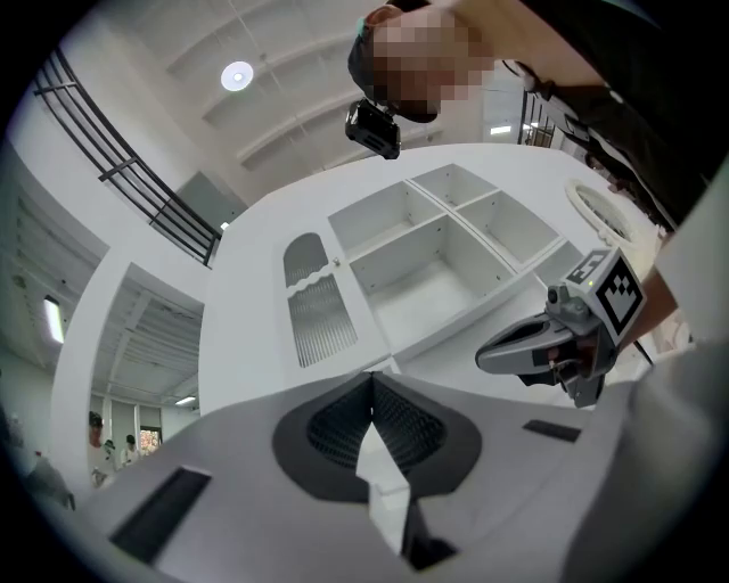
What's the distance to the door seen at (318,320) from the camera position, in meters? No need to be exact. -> About 0.49 meters.
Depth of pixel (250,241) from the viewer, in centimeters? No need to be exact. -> About 139 centimeters.
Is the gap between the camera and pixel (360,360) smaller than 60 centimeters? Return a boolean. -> True
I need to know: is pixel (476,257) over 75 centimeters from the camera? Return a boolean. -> False
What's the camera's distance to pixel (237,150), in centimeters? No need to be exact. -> About 272 centimeters.
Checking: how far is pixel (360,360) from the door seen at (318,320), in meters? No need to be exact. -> About 0.18 meters.
